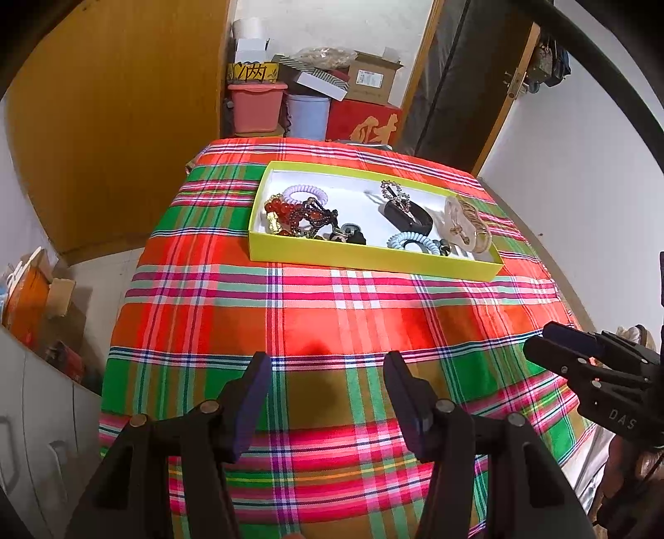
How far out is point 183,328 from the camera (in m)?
0.17

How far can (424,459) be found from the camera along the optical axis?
6.4 centimetres

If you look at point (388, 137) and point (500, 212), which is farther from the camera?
point (388, 137)

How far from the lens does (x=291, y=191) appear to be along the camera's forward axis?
11.63 inches

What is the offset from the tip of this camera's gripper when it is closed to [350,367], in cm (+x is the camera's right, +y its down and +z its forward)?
(1.6, 2.2, 5.2)

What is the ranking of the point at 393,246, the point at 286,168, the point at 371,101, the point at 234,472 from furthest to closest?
the point at 371,101
the point at 286,168
the point at 393,246
the point at 234,472

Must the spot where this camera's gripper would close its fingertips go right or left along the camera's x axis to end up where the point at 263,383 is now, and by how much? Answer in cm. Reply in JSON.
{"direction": "left", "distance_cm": 2.8}

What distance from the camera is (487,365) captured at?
201 millimetres

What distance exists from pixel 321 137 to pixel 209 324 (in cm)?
108.4

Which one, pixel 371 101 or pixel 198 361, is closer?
pixel 198 361

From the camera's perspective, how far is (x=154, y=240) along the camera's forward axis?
218mm

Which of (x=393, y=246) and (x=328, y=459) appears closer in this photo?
(x=328, y=459)

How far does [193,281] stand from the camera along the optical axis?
19.9cm

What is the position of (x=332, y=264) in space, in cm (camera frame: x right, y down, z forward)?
(0.2, -2.3, 23.3)

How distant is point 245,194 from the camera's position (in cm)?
28.7

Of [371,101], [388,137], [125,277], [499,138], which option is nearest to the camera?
[125,277]

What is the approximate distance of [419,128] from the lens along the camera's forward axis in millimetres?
1547

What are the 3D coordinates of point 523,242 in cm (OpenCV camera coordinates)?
(35.8, -8.8, 36.6)

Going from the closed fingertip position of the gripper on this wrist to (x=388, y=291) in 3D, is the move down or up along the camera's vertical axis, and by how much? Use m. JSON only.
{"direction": "up", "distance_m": 0.033}

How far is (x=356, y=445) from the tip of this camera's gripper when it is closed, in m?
0.07

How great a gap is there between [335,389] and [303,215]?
0.17m

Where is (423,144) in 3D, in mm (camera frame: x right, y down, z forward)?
(738, -1142, 1674)

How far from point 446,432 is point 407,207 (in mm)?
289

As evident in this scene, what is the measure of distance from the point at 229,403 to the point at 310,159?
0.39 metres

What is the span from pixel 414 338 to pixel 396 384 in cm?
11.9

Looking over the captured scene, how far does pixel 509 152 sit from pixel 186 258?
2.19 metres

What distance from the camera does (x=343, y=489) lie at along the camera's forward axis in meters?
0.13
